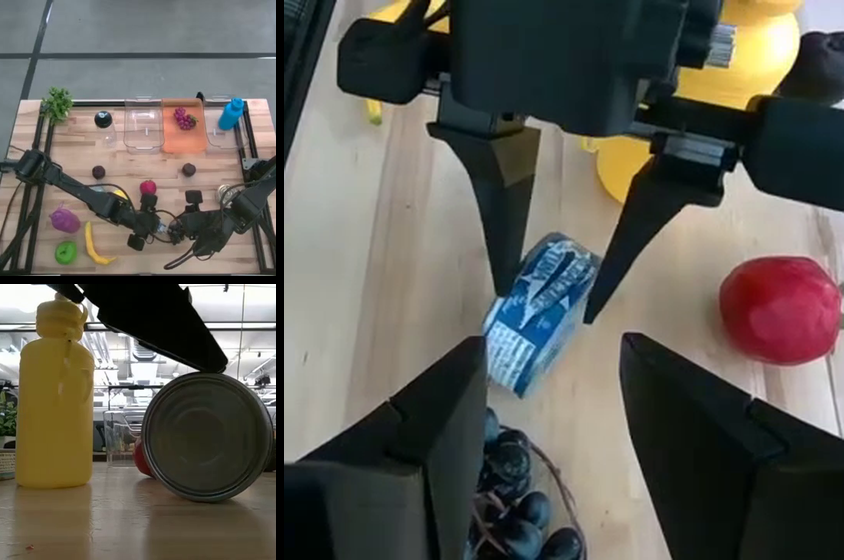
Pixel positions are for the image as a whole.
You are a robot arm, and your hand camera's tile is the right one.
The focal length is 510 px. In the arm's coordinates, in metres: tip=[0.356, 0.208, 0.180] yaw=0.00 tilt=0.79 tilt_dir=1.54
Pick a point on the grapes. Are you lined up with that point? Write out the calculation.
Grapes: at (518, 501)
Going straight down, the gripper lands at: (527, 445)
Offset right in the image ~ -0.004 m
Offset up in the image ~ -0.025 m
Image right, in the arm's axes = (cos(yaw), sin(yaw)) = (cos(0.00), sin(0.00)) = (1.000, 0.000)
Image up, in the arm's axes = (-sin(yaw), cos(yaw)) = (0.000, 1.000)
Move = offset right * image right + offset up * image up = -0.004 * (1.000, 0.000) + (-0.025) * (0.000, 1.000) = (-0.004, -0.025) m
Target = tip + move = (0.356, 0.208) + (-0.004, -0.025) = (0.352, 0.183) m
Length of the move = sqrt((-0.004)**2 + (-0.025)**2) = 0.025 m
Lined up (within 0.02 m)? 0.025 >= 0.02, so no
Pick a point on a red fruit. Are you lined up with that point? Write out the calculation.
Red fruit: at (781, 308)
Going straight down, the gripper lands at: (527, 445)
Offset right in the image ~ 0.136 m
Offset up in the image ~ 0.069 m
Image right, in the arm's axes = (cos(yaw), sin(yaw)) = (cos(0.00), sin(0.00)) = (1.000, 0.000)
Image up, in the arm's axes = (-sin(yaw), cos(yaw)) = (0.000, 1.000)
Move = offset right * image right + offset up * image up = 0.136 * (1.000, 0.000) + 0.069 * (0.000, 1.000) = (0.136, 0.069) m
Target = tip + move = (0.356, 0.208) + (0.136, 0.069) = (0.492, 0.277) m
Length of the move = sqrt(0.136**2 + 0.069**2) = 0.153 m
Lined up (within 0.02 m)? 0.153 >= 0.02, so no
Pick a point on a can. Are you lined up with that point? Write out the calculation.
Can: at (542, 316)
Going straight down, the gripper lands at: (527, 445)
Offset right in the image ~ 0.005 m
Offset up in the image ~ 0.051 m
Image right, in the arm's axes = (cos(yaw), sin(yaw)) = (cos(0.00), sin(0.00)) = (1.000, 0.000)
Image up, in the arm's axes = (-sin(yaw), cos(yaw)) = (0.000, 1.000)
Move = offset right * image right + offset up * image up = 0.005 * (1.000, 0.000) + 0.051 * (0.000, 1.000) = (0.005, 0.051) m
Target = tip + move = (0.356, 0.208) + (0.005, 0.051) = (0.361, 0.259) m
Length of the move = sqrt(0.005**2 + 0.051**2) = 0.051 m
Lined up (within 0.02 m)? 0.051 >= 0.02, so no
